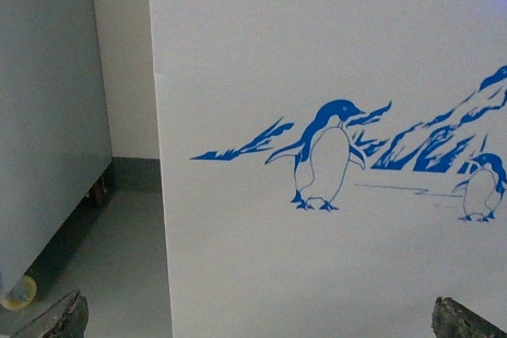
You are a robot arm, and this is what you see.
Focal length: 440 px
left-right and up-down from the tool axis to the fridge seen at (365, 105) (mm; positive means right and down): [129, 43]
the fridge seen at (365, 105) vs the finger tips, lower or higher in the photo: higher
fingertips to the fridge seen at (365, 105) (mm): 358
